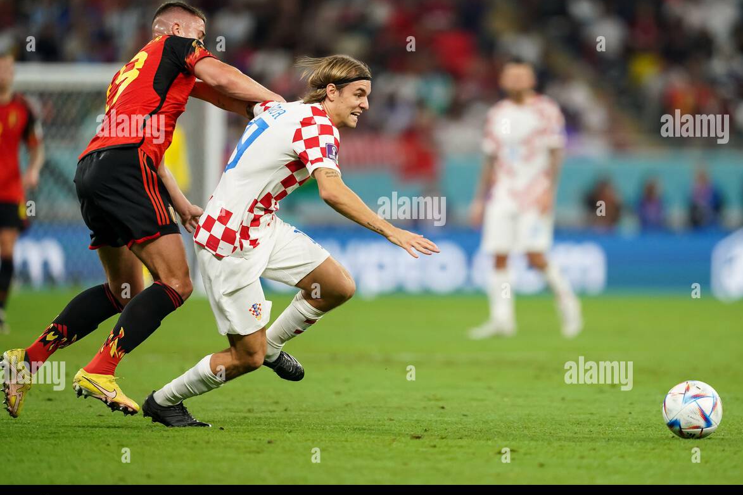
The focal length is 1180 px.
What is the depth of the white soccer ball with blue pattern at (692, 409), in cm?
599.2
